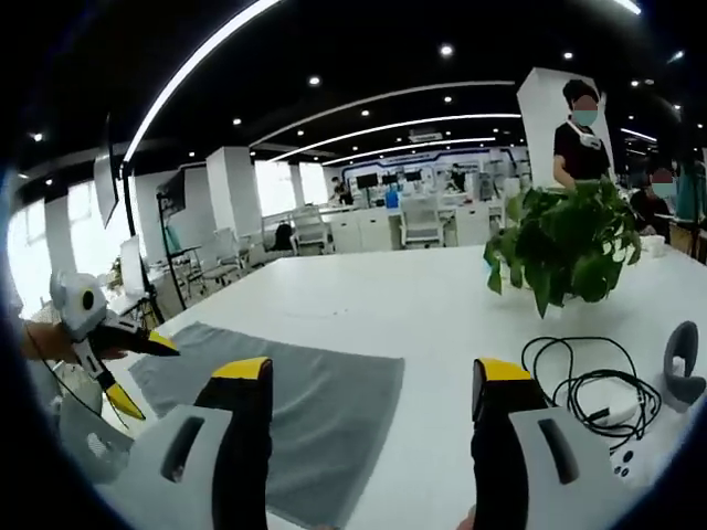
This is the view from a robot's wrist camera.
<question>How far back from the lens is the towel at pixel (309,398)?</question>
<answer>Somewhere near 33.3 cm.</answer>
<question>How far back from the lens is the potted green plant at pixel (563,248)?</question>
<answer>Somewhere near 29.0 cm.</answer>
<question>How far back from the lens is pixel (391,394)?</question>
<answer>Somewhere near 32.4 cm.</answer>
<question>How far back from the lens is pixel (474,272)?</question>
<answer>Somewhere near 73.3 cm.</answer>
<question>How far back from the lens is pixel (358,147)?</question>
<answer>Somewhere near 568.3 cm.</answer>
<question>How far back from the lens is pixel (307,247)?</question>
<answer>Somewhere near 314.7 cm.</answer>
